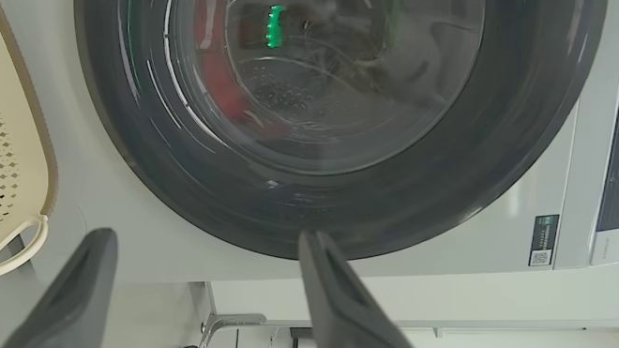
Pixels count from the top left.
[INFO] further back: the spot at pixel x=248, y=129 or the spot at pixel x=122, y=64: spot at pixel x=248, y=129
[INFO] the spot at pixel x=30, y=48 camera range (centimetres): 45.2
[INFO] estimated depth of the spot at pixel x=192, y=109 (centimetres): 50.8
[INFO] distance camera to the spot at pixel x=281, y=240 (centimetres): 51.1
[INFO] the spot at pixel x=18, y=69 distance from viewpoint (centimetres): 43.7
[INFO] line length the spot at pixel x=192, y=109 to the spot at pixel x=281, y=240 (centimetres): 17.8
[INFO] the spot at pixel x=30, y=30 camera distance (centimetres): 44.5
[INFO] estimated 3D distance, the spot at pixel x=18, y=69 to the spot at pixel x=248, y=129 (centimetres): 25.8
